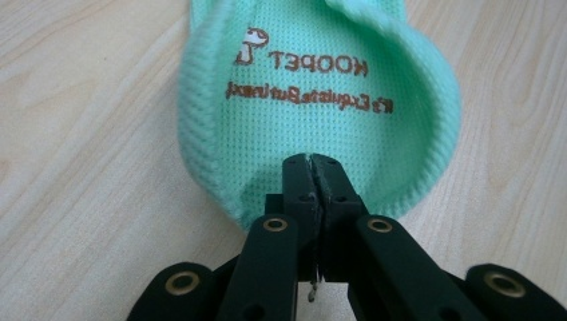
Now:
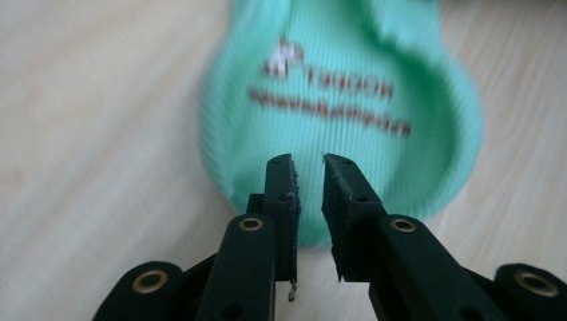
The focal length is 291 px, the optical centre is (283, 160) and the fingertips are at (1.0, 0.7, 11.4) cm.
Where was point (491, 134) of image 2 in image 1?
[506, 119]
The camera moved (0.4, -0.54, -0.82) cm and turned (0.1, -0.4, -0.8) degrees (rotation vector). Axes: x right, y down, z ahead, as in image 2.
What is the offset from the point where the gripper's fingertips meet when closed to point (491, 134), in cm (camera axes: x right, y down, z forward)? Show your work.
Match in image 1: (506, 119)
Lens distortion: small
Without the rotation = (506, 119) rotated by (-0.1, 0.4, 0.8) degrees = (510, 122)
Shift in x = 510 - 491 = 19 px
Pixels from centre = 510 - 283 = 227 px
Depth = (focal length * move right - pixels from centre * move ahead) / shift = (291 * 0.4 - 227 * (-0.82)) / 19 = (116.4 - (-186.14)) / 19 = 302.54 / 19 = 15.9 cm
Right of the camera: about 11.5 cm
Down from the camera: about -1.5 cm
Offset = (right, down, depth) - fingertips = (11.5, -1.5, 15.9) - (1.0, 0.7, 11.4) = (10.5, -2.2, 4.5) cm
If I closed now, would that point be between the fingertips? no
